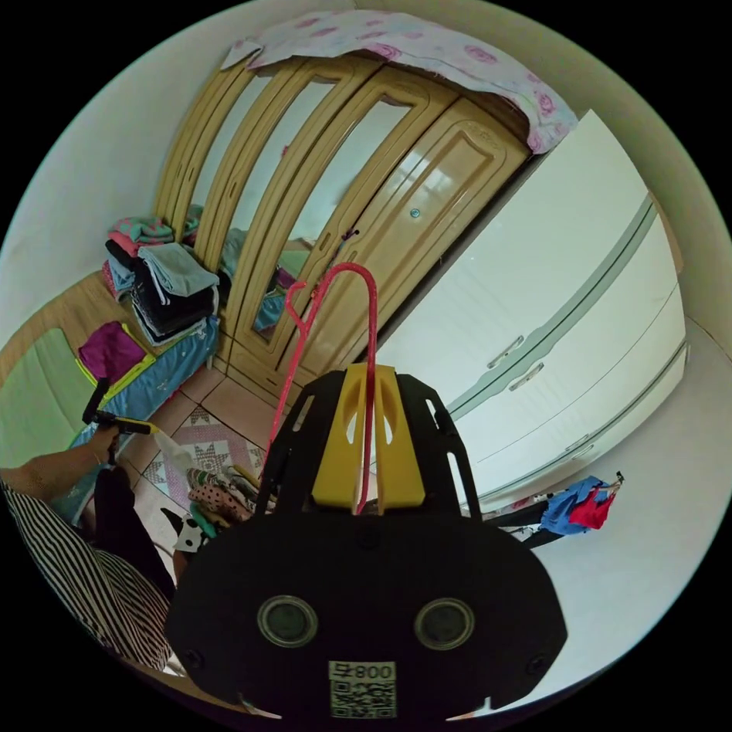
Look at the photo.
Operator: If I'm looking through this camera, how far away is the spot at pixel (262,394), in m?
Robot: Approximately 1.98 m
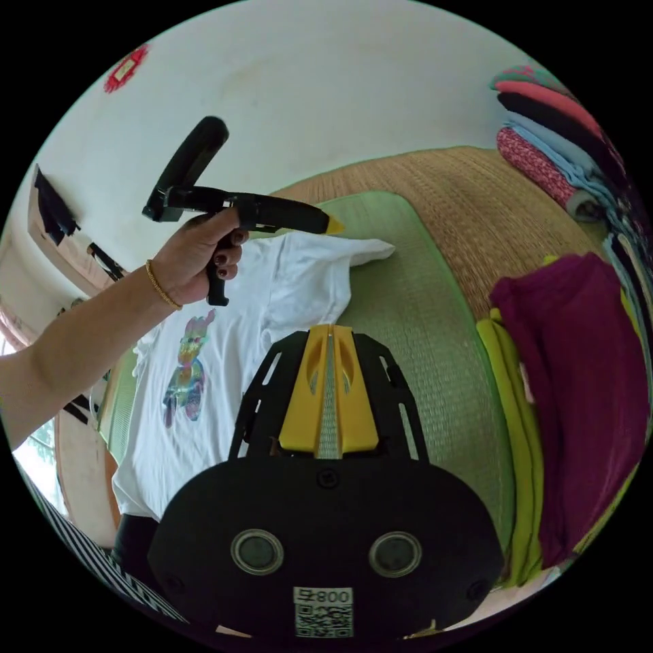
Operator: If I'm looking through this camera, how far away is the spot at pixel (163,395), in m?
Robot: Approximately 0.40 m
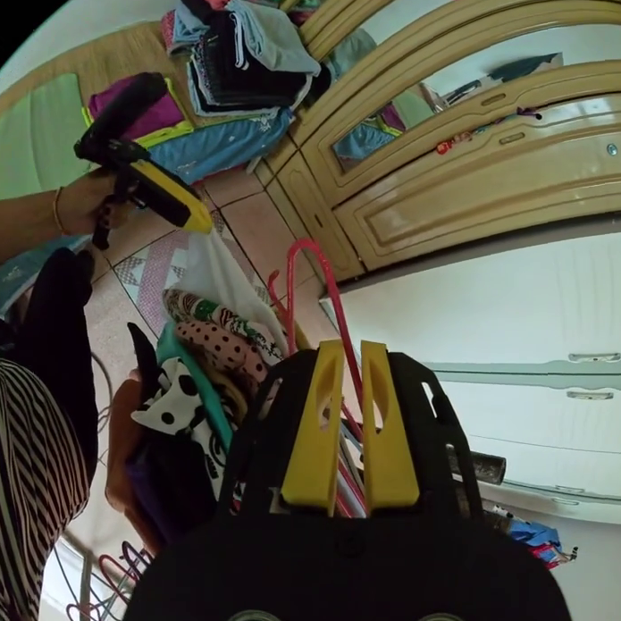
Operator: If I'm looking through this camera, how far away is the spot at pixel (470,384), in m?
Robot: Approximately 1.35 m
